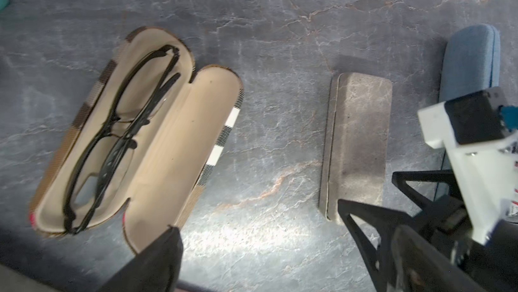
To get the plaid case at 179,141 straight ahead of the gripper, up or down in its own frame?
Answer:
Down.
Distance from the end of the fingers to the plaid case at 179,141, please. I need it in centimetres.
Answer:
14.8 centimetres.
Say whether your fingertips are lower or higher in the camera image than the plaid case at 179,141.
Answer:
Lower.
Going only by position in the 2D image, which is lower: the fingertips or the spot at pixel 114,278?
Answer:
The spot at pixel 114,278.
